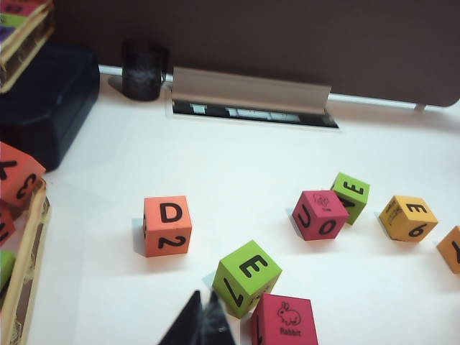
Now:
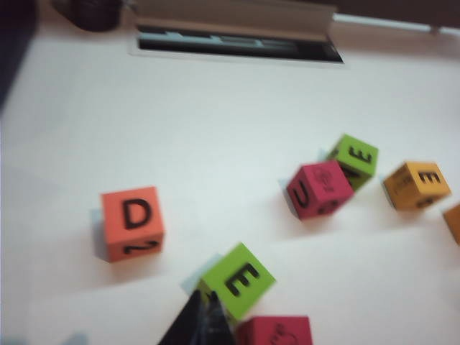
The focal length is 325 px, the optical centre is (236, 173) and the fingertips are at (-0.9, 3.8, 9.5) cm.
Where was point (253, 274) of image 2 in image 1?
[262, 263]
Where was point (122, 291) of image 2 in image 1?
[154, 279]
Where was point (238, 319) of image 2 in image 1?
[251, 295]
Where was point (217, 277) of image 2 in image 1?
[233, 262]
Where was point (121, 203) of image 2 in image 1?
[160, 204]
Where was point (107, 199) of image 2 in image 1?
[149, 201]
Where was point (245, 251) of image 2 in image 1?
[256, 247]
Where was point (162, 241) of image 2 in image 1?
[188, 241]
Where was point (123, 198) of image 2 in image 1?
[161, 201]
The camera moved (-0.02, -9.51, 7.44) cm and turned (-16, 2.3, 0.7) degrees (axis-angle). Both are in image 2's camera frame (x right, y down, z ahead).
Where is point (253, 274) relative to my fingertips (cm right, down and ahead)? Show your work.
In image 1: (262, 263)
Lens distortion: small
With the camera's turn undone = (262, 263) rotated by (16, -2.3, -0.7) degrees = (249, 170)
Parallax in y = 170 − 274 = -104 px
Pixels from centre = 170 − 173 = -3 px
Depth = (focal length × move down − pixels from centre × move ahead) / parallax = (325 × (-9.51) − (-3) × 7.44) / (-104) = (-3090.75 − (-22.32)) / (-104) = -3068.43 / (-104) = 29.5 cm
Right of the camera = (x − centre x) × depth / focal length = (253 − 236) × 29.5 / 325 = 1.5 cm
Down from the camera = (y − centre y) × depth / focal length = (274 − 173) × 29.5 / 325 = 9.2 cm
Offset = (right, down, depth) − fingertips = (1.5, 9.2, 29.5) − (-0.9, 3.8, 9.5) = (2.4, 5.4, 20.0) cm
Between the fingers? no
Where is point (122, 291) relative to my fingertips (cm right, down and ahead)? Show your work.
In image 1: (154, 279)
Lens distortion: small
With the camera's turn undone = (154, 279) rotated by (16, -2.3, -0.7) degrees = (145, 186)
Parallax in y = 186 − 291 = -105 px
Pixels from centre = 186 − 173 = 13 px
Depth = (focal length × move down − pixels from centre × move ahead) / parallax = (325 × (-9.51) − 13 × 7.44) / (-105) = (-3090.75 − 96.72) / (-105) = -3187.47 / (-105) = 30.4 cm
Right of the camera ≈ -10.5 cm
Down from the camera ≈ 11.0 cm
Offset = (right, down, depth) − fingertips = (-10.5, 11.0, 30.4) − (-0.9, 3.8, 9.5) = (-9.6, 7.2, 20.9) cm
Between the fingers? no
